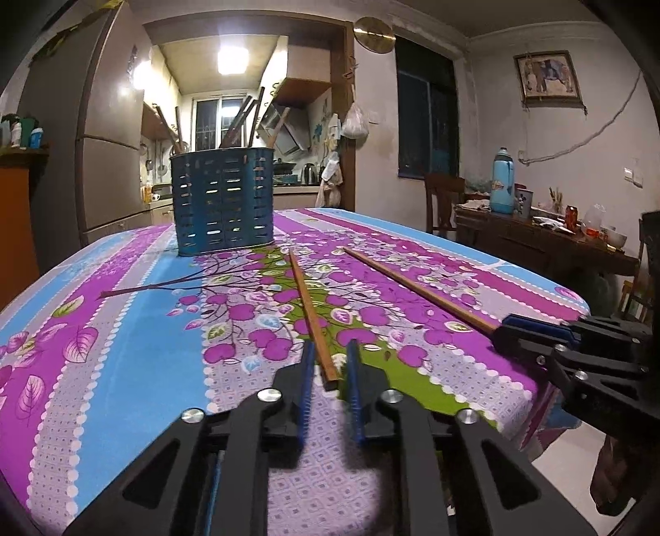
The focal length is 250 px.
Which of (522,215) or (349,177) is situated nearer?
(522,215)

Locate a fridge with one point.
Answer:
(107, 157)

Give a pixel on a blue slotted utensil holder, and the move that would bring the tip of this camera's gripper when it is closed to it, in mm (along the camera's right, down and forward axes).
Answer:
(223, 202), offset (-140, -139, 176)

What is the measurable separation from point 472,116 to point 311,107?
5.154 feet

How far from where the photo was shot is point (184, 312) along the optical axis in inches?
6.83

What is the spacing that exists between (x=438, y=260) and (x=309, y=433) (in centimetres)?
27.7

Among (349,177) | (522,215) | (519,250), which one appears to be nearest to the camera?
(519,250)

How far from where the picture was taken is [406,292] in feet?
0.70

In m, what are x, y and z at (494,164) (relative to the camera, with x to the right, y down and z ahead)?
(0.861, -0.607, 1.015)

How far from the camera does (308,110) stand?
6.874ft

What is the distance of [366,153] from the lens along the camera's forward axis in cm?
153.3

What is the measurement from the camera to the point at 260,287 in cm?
22.1

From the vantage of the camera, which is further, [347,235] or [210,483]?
[347,235]

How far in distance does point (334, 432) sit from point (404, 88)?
222.1 cm

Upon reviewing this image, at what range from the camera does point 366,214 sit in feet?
5.55

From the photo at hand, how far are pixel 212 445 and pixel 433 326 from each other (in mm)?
150

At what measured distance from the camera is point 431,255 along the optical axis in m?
0.33

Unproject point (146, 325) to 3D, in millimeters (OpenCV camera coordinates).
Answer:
(-136, 33, 152)

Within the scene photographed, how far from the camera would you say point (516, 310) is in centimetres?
17.9

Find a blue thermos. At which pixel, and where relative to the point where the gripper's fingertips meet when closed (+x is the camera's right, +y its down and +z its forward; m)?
(501, 182), offset (0.872, -0.534, 0.866)
